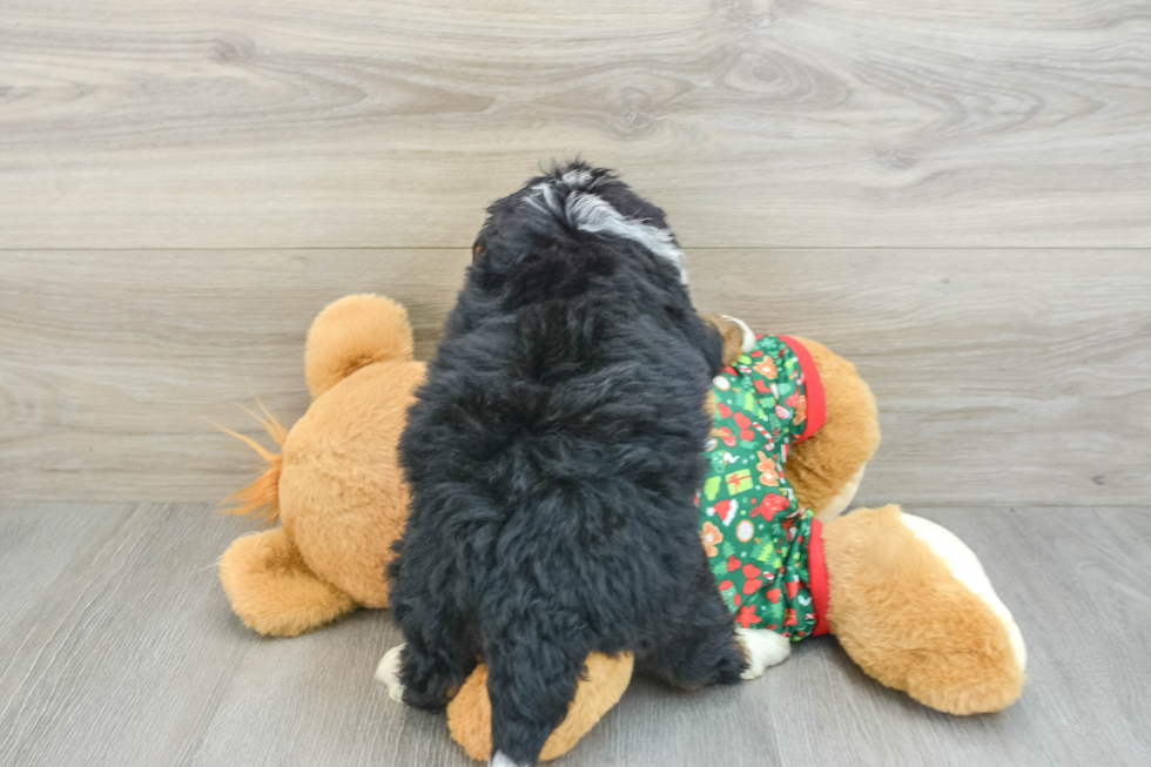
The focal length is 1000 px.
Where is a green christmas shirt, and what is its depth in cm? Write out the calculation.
Location: (760, 491)
Edge pixels: (755, 343), (762, 627)
Size in the image = sqrt((762 - 755)**2 + (627 - 343)**2) = 284 px
Physical size ~ 15.4 cm
Depth = focal length * physical size / size in the image = 1000 * 15.4 / 284 = 54.2 cm
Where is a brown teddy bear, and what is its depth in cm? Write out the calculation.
Location: (783, 472)
Edge pixels: (243, 490), (989, 584)
Size in the image = sqrt((989 - 243)**2 + (584 - 490)**2) = 752 px
Physical size ~ 42.6 cm
Depth = focal length * physical size / size in the image = 1000 * 42.6 / 752 = 56.6 cm
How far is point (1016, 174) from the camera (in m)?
0.612
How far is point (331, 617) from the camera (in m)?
0.591
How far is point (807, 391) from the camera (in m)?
0.581
